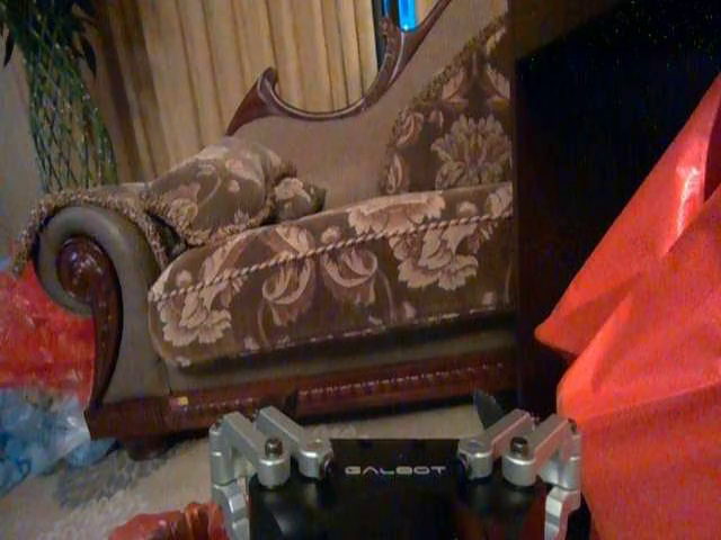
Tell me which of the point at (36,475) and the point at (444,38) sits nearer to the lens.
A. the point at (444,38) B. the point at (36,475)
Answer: B
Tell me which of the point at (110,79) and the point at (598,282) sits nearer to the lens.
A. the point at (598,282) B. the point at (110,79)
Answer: A
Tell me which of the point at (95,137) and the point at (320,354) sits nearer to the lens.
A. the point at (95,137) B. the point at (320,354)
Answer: B
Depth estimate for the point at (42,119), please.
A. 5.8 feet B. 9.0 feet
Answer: A
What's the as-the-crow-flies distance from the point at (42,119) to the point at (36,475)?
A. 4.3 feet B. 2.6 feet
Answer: A
